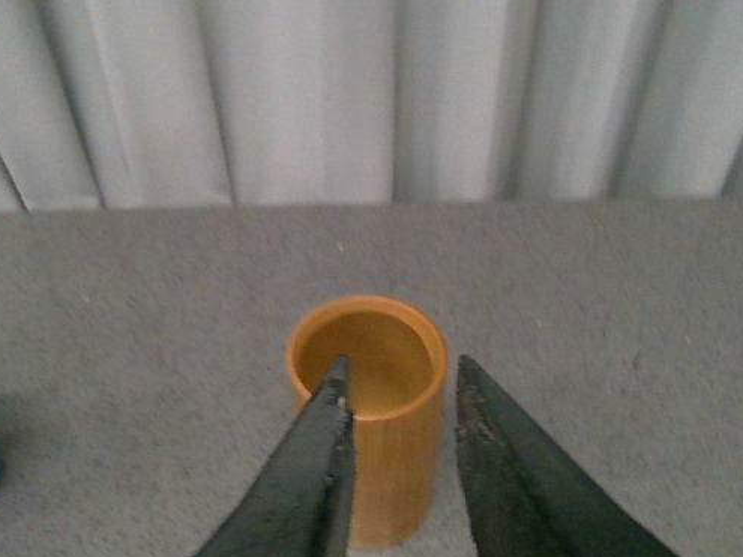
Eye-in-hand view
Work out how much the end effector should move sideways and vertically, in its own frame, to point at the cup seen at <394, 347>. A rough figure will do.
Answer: The gripper should go 2cm right and 15cm down.
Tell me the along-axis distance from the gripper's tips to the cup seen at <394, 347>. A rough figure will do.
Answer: Approximately 18cm.
